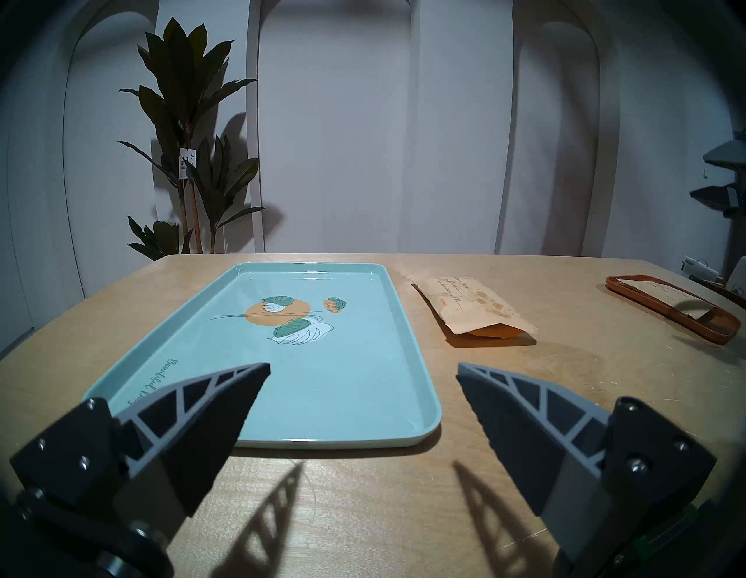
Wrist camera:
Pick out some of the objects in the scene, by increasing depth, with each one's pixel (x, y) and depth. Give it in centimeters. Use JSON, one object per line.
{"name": "light blue tray", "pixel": [348, 369], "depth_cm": 22.2}
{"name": "beige paper packet", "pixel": [465, 305], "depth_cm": 29.8}
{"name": "green potted plant", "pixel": [181, 69], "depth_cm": 87.3}

